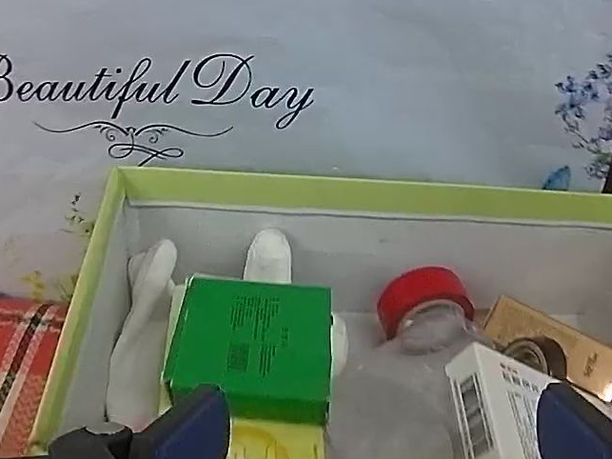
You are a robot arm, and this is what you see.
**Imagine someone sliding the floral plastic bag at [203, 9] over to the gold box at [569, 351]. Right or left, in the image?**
Right.

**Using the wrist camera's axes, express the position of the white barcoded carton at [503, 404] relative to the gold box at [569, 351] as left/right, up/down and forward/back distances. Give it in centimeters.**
4.4 cm to the left, 0.7 cm down and 6.7 cm back.

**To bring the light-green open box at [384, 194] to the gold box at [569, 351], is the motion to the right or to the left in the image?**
Right.

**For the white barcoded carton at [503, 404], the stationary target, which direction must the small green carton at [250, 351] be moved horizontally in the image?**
Right.

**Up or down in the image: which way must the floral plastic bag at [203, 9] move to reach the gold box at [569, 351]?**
Down.

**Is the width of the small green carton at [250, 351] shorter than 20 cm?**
Yes.

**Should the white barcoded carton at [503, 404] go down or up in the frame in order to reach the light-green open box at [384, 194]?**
Up.

